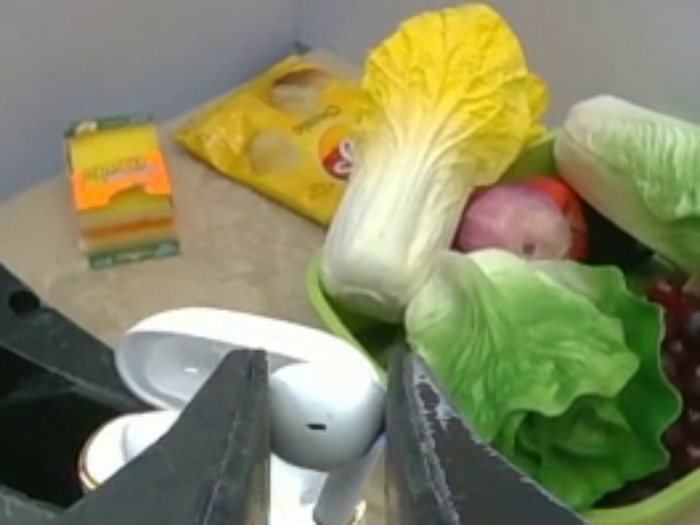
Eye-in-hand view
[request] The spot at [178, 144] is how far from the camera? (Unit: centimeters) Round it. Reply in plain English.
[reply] The camera sees the spot at [178, 144] at a depth of 90 centimeters.
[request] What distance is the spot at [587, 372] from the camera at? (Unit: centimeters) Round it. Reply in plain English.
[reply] The z-distance from the camera to the spot at [587, 372] is 49 centimeters.
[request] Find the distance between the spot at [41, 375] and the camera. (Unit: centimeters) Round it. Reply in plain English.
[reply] The depth of the spot at [41, 375] is 21 centimeters.
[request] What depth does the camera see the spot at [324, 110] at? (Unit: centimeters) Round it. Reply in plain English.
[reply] From the lens, the spot at [324, 110] is about 90 centimeters away.
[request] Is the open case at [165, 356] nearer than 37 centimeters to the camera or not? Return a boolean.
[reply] True
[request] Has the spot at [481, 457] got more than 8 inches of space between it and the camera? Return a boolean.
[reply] False
